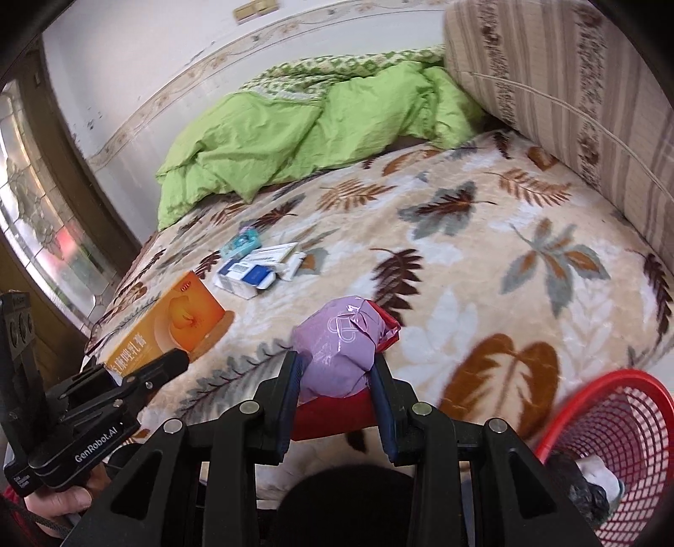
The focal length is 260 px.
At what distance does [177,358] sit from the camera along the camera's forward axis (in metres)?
0.146

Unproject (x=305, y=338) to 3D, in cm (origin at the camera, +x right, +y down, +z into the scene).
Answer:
(-1.2, 2.2, 11.6)

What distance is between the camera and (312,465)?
0.597ft

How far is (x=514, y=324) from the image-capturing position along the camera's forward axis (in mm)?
188

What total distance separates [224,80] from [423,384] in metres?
1.132

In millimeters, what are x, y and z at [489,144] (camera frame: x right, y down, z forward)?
(381, -354, 467)

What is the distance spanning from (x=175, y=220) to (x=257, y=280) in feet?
2.232

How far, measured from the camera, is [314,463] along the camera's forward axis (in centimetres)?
18.3

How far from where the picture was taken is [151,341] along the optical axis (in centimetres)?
14.3

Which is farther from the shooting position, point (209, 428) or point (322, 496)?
point (322, 496)

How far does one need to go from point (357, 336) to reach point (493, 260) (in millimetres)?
225

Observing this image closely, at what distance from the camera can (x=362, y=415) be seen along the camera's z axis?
10.7cm

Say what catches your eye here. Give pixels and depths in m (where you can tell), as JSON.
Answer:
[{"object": "pink-and-red wrapper", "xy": [342, 344], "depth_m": 0.104}, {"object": "red mesh bin", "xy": [622, 454]}]

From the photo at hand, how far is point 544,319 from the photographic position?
0.582ft

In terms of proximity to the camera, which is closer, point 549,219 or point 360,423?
point 360,423

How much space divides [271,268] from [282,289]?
3.2 cm

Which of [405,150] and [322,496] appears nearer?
[322,496]

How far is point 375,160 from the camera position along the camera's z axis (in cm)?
58.9
